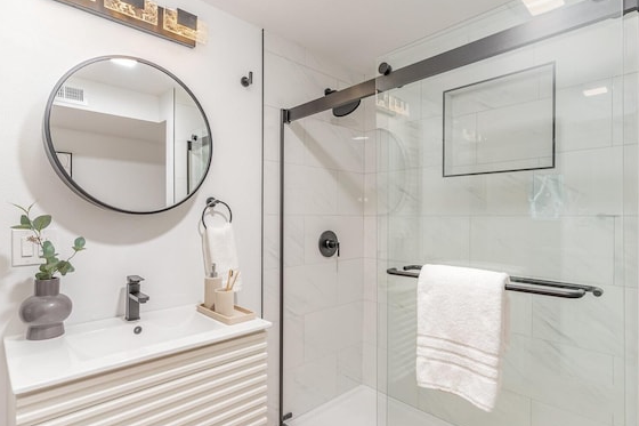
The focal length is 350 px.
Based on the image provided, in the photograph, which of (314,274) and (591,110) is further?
(314,274)

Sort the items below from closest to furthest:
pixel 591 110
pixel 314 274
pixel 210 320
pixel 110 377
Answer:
pixel 110 377, pixel 591 110, pixel 210 320, pixel 314 274

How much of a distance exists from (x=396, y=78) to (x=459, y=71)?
0.23 metres

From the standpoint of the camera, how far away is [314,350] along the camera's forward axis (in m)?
2.11

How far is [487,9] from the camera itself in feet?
5.62

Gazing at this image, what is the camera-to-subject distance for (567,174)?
118 cm

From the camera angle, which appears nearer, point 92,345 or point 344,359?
point 92,345

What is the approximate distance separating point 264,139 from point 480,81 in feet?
3.46

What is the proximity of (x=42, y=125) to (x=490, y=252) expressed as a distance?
5.42ft

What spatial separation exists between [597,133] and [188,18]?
162 centimetres

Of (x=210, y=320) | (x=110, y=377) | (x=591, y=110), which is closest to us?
(x=110, y=377)

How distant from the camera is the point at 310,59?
83.7 inches

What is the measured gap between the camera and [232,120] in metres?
1.72

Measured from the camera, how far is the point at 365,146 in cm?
242

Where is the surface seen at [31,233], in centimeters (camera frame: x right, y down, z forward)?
(-98, 7, 114)

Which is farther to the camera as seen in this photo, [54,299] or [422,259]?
[422,259]

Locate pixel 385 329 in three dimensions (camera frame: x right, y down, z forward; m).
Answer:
(0.31, 0.55, 1.65)

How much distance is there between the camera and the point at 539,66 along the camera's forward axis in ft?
3.96

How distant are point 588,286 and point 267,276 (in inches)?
53.8

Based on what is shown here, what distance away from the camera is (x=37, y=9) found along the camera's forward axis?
3.88ft

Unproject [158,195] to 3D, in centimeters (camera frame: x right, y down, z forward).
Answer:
(-67, -7, 142)

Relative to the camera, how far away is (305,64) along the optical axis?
209 cm

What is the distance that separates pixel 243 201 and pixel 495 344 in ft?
4.07
